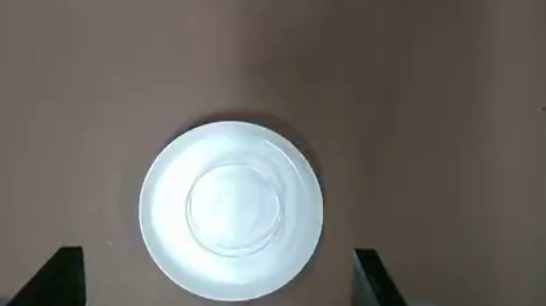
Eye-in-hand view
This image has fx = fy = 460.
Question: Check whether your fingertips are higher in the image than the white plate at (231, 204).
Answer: no

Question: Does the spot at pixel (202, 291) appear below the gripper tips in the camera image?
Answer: yes

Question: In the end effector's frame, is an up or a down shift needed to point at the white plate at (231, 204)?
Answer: down

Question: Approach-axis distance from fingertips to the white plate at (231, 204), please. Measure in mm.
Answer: 309 mm

